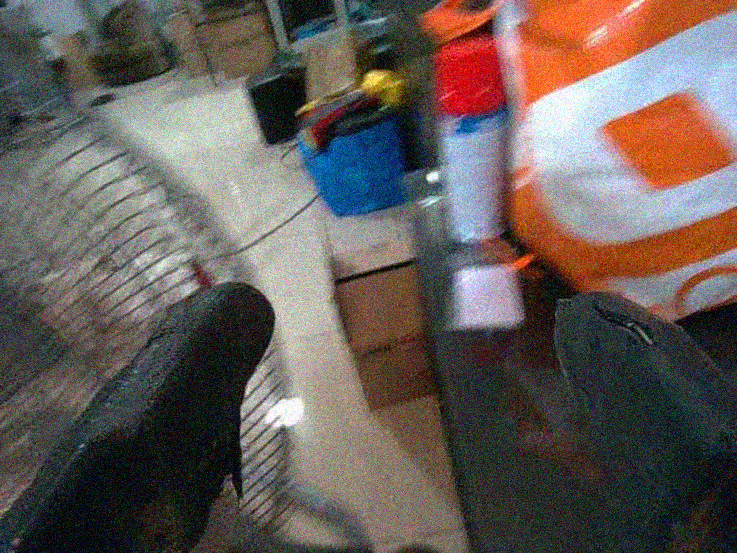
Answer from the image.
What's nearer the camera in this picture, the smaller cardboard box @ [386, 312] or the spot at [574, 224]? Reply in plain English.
It looks like the spot at [574, 224] is nearer.
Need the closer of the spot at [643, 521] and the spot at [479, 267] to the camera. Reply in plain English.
Should be the spot at [643, 521].
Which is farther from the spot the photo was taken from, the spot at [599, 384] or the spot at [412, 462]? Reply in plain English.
The spot at [412, 462] is further.
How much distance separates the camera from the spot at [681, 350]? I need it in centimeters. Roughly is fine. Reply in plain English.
Roughly 7 cm.
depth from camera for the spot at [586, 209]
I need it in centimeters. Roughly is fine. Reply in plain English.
It's roughly 34 cm from the lens.
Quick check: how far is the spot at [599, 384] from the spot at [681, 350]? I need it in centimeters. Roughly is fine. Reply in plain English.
Somewhere around 2 cm.
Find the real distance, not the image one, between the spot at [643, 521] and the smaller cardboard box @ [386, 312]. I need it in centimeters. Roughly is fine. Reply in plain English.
Roughly 87 cm in a straight line.
